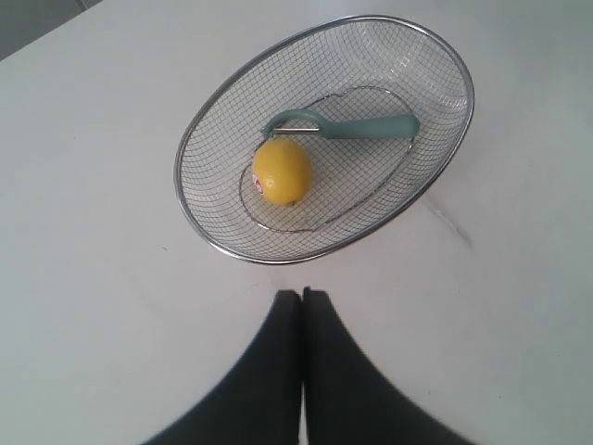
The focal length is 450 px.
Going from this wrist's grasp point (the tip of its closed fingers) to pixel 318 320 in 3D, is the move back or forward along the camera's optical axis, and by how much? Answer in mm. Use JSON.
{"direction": "back", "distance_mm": 21}

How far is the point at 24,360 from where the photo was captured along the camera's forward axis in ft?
1.39

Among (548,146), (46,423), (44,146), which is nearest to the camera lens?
(46,423)

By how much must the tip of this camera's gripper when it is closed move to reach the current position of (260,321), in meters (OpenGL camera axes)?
(-0.034, -0.079, -0.303)

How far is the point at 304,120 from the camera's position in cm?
49.9

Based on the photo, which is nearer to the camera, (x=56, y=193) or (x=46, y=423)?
(x=46, y=423)

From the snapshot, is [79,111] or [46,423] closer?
[46,423]

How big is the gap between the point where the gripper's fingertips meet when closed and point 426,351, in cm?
31.8

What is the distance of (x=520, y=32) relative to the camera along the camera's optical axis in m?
0.54

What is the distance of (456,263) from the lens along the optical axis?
43.2 cm

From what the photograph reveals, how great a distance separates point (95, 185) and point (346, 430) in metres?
0.49

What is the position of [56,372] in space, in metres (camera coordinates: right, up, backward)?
(-0.216, -0.154, -0.416)

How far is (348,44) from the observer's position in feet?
1.60

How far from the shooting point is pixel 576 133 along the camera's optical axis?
18.87 inches

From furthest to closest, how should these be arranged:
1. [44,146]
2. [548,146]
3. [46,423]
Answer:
[44,146], [548,146], [46,423]

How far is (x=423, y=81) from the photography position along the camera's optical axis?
47.2 centimetres

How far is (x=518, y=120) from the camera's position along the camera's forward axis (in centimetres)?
49.2

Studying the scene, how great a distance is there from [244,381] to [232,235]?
0.38m

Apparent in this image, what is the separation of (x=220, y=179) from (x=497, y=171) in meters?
0.28

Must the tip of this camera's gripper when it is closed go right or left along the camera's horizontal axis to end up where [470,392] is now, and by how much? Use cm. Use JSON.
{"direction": "right", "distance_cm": 14.4}

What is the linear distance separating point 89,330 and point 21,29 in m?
0.71

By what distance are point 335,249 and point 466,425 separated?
17.6cm

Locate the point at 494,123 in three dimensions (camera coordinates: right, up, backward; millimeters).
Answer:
(213, 83, -492)

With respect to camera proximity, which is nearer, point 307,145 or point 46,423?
point 46,423

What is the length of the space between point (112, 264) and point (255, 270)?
0.470 feet

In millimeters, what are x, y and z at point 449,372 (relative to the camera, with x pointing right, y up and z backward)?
(131, -145, -391)

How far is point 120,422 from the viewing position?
1.292 ft
